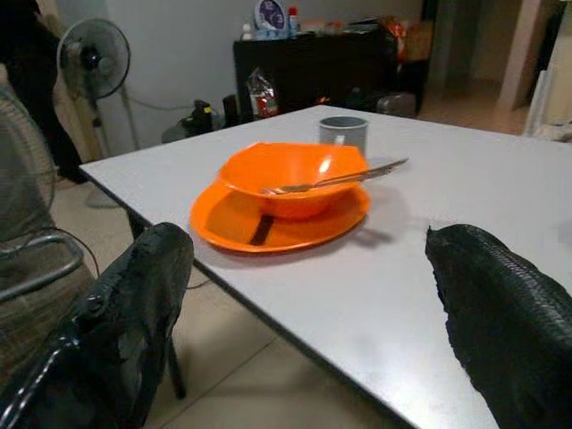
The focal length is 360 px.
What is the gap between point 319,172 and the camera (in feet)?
1.637

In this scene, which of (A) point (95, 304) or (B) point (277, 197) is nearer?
(A) point (95, 304)

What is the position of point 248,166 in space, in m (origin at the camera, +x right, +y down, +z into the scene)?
(-0.050, -0.062, 0.493)

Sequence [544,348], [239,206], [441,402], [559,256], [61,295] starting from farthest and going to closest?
[61,295] > [239,206] > [559,256] > [441,402] > [544,348]

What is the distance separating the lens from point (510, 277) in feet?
0.231

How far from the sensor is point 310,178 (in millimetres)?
501

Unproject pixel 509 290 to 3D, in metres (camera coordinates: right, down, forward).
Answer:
(0.043, 0.015, 0.069)

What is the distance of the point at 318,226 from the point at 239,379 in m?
0.771

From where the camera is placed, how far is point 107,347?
0.061 meters

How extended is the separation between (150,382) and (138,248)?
0.027m

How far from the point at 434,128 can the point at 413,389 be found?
71.2 centimetres

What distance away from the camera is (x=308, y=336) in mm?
286

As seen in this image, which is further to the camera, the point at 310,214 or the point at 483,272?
the point at 310,214

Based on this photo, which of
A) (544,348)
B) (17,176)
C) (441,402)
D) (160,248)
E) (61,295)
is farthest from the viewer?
(17,176)

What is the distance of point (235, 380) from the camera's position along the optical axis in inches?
40.27

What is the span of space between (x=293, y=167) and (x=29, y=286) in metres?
0.668

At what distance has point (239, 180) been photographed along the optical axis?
46.5cm

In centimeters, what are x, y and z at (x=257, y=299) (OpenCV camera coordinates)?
(-2.5, 7.9, 32.6)

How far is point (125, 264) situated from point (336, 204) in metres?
0.402

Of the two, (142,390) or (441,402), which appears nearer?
(142,390)

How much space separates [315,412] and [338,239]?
695 mm

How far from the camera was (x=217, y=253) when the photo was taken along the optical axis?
390mm

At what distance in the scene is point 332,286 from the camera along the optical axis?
34.0cm
